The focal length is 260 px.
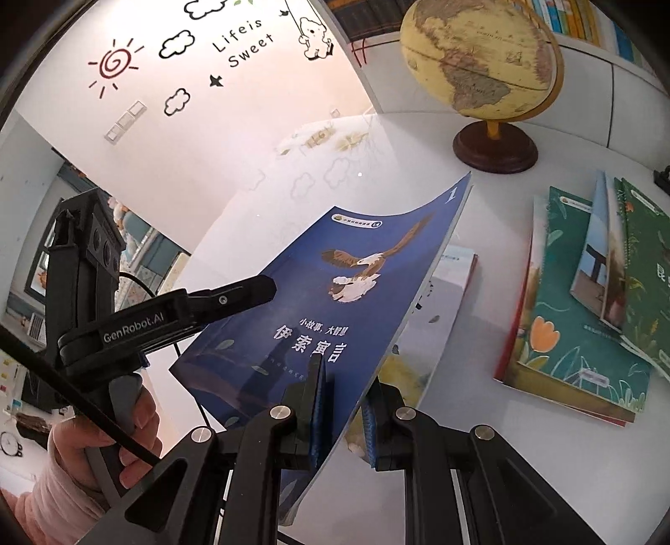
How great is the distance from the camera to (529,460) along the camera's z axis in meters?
0.131

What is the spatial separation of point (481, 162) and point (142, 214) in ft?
4.574

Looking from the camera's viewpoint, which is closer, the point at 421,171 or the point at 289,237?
the point at 421,171

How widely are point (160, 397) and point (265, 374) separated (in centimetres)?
38.4

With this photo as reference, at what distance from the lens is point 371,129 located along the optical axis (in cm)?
42.5

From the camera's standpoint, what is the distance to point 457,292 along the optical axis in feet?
0.739

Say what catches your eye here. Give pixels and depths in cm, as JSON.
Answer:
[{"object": "blue book", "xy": [330, 302], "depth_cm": 16.1}]

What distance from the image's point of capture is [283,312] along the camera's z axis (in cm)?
17.3

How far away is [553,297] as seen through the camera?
16.3 cm

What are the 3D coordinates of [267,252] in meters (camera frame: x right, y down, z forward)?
(-0.109, -0.066, 0.380)

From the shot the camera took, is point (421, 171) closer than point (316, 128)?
Yes

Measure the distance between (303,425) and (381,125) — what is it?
1.704ft

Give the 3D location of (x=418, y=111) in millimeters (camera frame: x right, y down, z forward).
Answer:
(157, -364, 395)

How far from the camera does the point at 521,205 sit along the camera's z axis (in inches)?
8.95

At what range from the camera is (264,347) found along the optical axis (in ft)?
0.517

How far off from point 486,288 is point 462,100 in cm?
21.8

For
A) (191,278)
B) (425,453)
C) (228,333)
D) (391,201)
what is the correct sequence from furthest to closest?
1. (191,278)
2. (391,201)
3. (228,333)
4. (425,453)

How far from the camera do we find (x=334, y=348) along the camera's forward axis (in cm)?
13.1
